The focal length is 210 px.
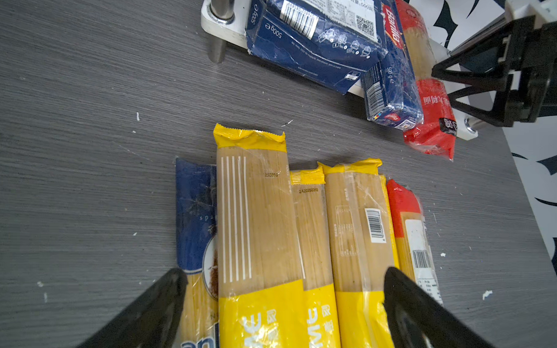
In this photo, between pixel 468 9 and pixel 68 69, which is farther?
pixel 468 9

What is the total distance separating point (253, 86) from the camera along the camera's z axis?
299 millimetres

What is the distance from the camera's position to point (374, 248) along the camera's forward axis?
24.2cm

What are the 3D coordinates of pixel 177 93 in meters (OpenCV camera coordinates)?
(-0.126, -0.095, 0.256)

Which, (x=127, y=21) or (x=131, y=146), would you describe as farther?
(x=127, y=21)

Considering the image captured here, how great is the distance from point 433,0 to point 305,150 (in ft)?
1.722

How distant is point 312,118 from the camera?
325mm

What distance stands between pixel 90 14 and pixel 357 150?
398 mm

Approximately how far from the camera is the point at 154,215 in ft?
0.708

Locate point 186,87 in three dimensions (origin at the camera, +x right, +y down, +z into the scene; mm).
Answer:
(-119, -105, 262)

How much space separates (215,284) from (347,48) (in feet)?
0.815

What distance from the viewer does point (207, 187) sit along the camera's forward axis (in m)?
0.213

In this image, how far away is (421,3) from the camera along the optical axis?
1.584 feet

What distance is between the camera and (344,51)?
205 millimetres

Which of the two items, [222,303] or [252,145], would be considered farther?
[252,145]

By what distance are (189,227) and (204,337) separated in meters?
0.085

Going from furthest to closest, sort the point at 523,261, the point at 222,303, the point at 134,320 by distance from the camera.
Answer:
1. the point at 523,261
2. the point at 222,303
3. the point at 134,320

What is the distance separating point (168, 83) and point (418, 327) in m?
0.302

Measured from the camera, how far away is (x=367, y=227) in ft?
0.817

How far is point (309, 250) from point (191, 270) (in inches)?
4.77

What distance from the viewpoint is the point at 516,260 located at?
424 millimetres

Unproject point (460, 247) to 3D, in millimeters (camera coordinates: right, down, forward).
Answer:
(329, 124, 372)

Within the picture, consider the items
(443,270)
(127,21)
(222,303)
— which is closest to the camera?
(222,303)
